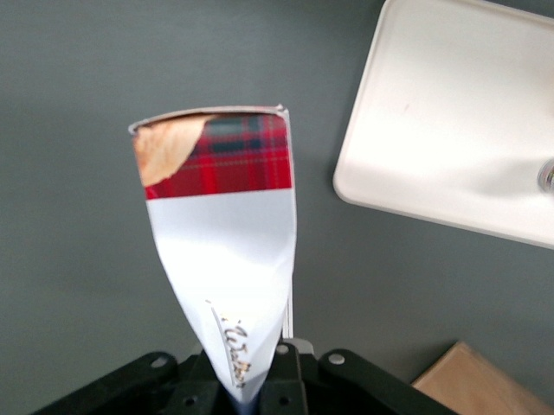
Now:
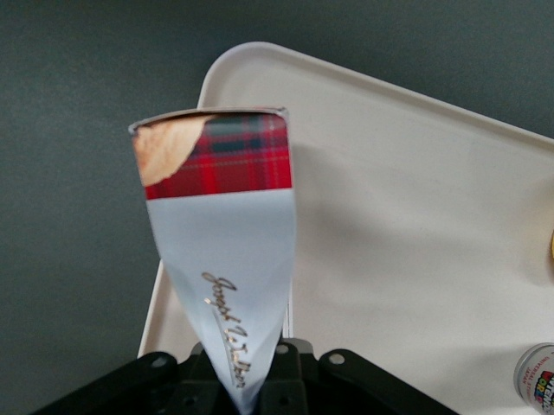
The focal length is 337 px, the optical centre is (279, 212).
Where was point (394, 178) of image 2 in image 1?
[477, 57]
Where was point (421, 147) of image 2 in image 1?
[496, 37]
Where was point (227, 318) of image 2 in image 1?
moved
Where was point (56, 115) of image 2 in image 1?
[306, 30]
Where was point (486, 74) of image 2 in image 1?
out of view
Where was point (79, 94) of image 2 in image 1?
[317, 18]
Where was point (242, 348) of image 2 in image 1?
moved
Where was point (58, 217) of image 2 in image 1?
[303, 83]
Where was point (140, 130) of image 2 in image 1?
on the gripper
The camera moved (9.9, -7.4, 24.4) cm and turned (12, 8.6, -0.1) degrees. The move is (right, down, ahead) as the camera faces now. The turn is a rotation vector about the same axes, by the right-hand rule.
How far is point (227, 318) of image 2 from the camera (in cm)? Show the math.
Same point in image 1: it moved, so can't triangulate
Depth by eye ≈ 9.4 cm
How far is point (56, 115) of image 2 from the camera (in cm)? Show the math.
Same point in image 1: (306, 30)
Lens distortion: small
Without the rotation = (306, 30) rotated by (-12, -8.6, 0.1) degrees = (255, 113)
Disparity in x = 255 - 56 = 199 px
Pixels from centre = 255 - 279 = -24 px
Depth = (focal length × move right - pixels from centre × move ahead) / disparity = (337 × 9.9 - (-24) × 24.4) / 199 = (3336.3 - (-585.6)) / 199 = 3921.9 / 199 = 19.7 cm
